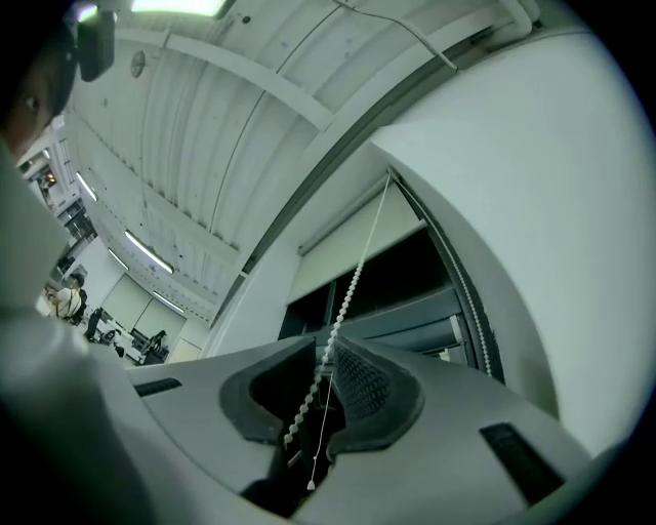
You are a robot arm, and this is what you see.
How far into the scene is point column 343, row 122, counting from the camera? 61.6 cm
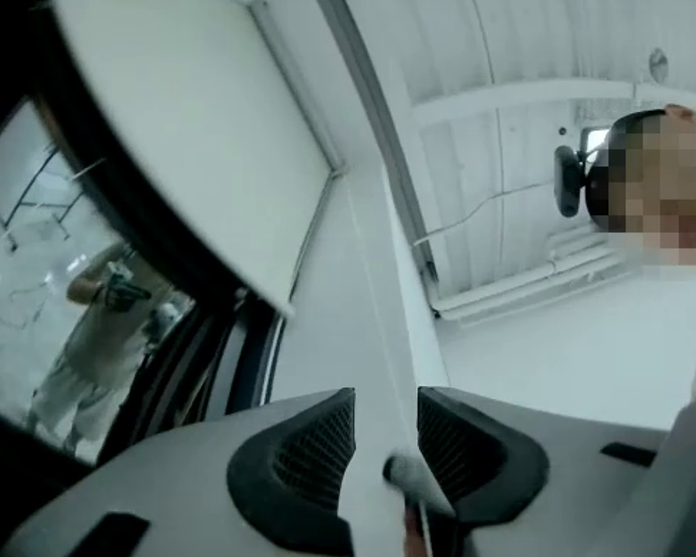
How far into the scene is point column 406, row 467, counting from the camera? 9.4 cm
